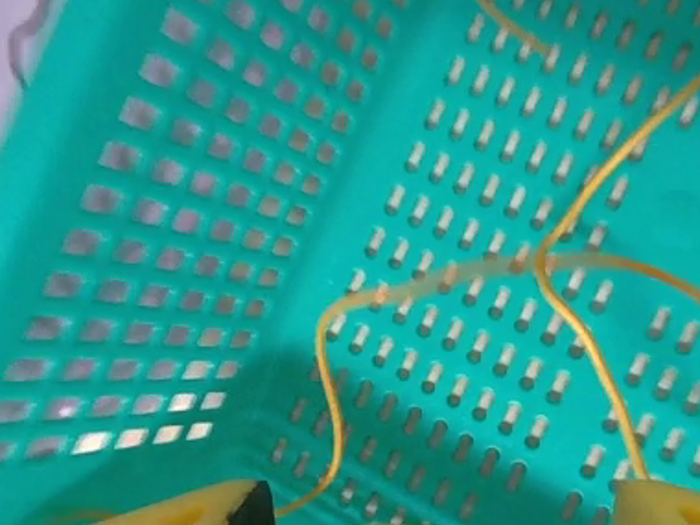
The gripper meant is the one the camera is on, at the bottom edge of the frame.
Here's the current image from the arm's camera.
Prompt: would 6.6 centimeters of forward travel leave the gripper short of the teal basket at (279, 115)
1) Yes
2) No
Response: 1) Yes

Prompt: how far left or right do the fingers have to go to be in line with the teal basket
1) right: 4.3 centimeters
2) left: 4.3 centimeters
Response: 2) left: 4.3 centimeters

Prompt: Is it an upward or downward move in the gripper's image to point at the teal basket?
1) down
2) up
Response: 2) up

